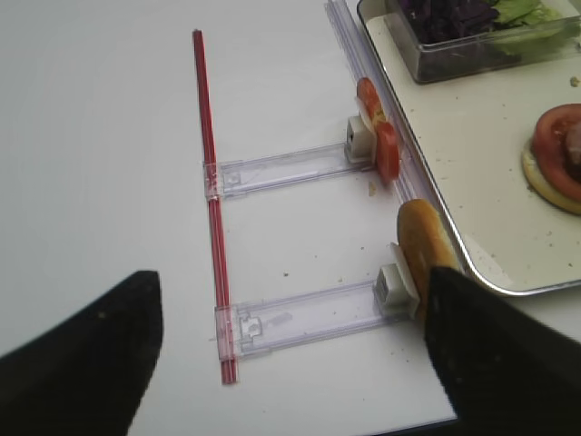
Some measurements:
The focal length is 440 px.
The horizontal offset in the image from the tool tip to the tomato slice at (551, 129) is twenty-two centimetres right.
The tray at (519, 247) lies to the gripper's right.
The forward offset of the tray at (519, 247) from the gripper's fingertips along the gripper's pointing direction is twenty centimetres.
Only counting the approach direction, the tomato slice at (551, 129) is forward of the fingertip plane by twenty-six centimetres.
